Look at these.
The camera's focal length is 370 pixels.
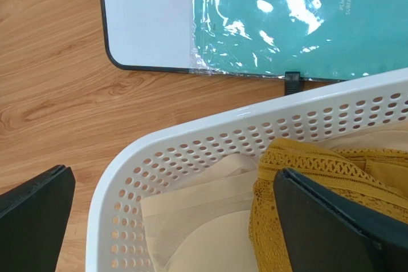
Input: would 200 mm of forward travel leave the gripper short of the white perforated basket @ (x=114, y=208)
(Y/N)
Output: N
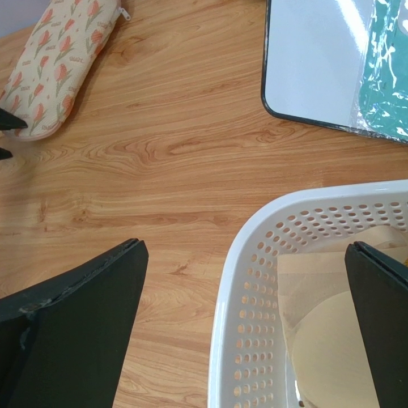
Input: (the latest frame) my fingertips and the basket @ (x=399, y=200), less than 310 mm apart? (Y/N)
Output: Y
